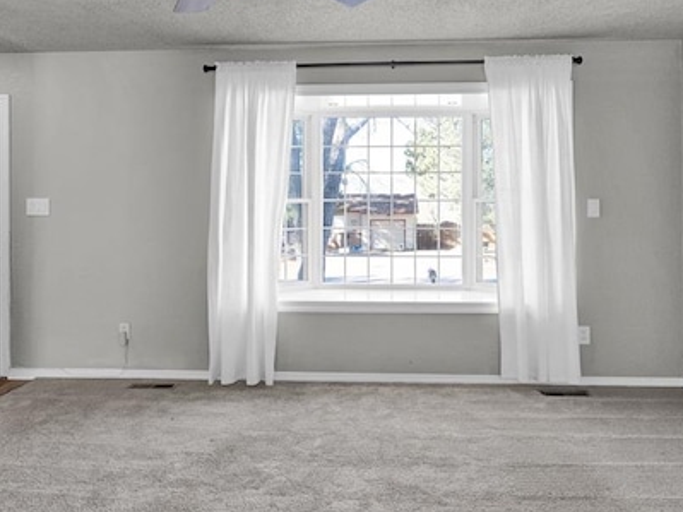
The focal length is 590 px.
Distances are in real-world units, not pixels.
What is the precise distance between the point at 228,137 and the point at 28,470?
225 cm

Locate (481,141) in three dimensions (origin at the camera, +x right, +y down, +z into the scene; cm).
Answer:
(105, -86, 435)

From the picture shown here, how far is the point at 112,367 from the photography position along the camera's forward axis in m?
4.42

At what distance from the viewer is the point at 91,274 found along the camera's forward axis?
14.4ft

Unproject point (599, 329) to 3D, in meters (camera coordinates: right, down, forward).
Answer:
(1.79, 0.50, 4.14)

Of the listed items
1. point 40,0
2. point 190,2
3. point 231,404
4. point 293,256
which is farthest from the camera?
point 293,256

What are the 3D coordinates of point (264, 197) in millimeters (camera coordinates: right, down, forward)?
(-529, -410, 4096)

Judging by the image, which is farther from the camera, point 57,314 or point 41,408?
point 57,314

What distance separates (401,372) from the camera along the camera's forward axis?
4.27 meters

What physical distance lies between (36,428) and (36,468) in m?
0.57

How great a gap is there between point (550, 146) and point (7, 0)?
11.2 feet

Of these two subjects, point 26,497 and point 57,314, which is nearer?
point 26,497

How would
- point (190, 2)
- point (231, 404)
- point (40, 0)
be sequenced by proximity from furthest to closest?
1. point (231, 404)
2. point (40, 0)
3. point (190, 2)

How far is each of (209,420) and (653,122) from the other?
11.4ft

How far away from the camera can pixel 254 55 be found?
418cm

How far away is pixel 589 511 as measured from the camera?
2461 mm

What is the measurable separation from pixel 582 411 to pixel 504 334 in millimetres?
684

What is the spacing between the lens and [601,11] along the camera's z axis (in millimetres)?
3323

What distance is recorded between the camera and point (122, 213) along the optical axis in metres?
4.34

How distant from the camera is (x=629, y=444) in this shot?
3.12m

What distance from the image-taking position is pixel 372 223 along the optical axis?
4511 mm

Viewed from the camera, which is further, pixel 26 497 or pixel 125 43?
pixel 125 43

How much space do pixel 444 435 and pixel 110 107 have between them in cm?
319
